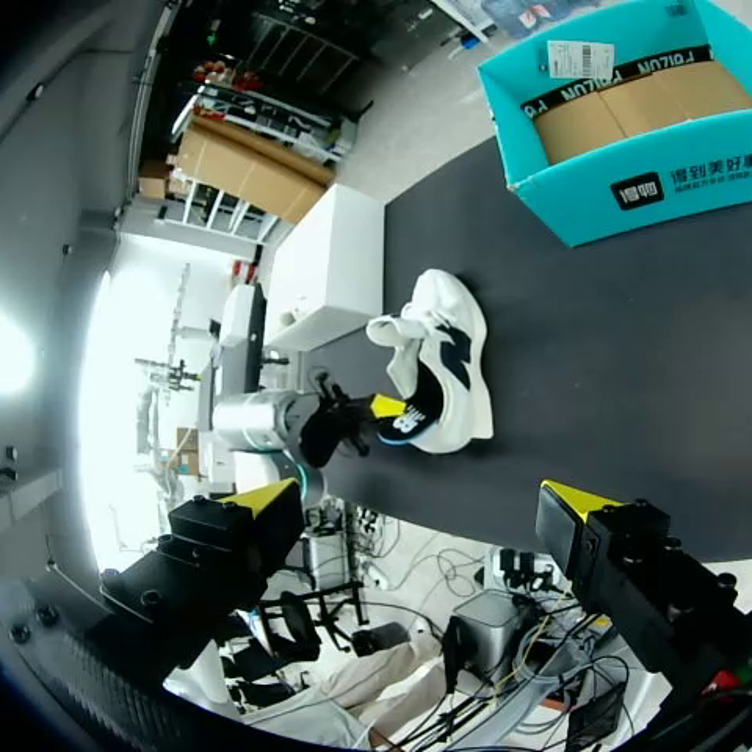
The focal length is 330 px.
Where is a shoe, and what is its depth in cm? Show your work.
Position in the image: (439, 332)
Endpoints: (387, 367), (480, 356)
Span in pixels = sqrt((480 - 387)^2 + (367 - 356)^2) = 94 px
Physical span ≈ 13.5 cm
Depth = focal length * physical span / span in pixels = 330 * 13.5 / 94 = 47.4 cm
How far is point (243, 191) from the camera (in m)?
2.932
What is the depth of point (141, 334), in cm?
343.5
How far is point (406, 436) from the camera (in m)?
0.414
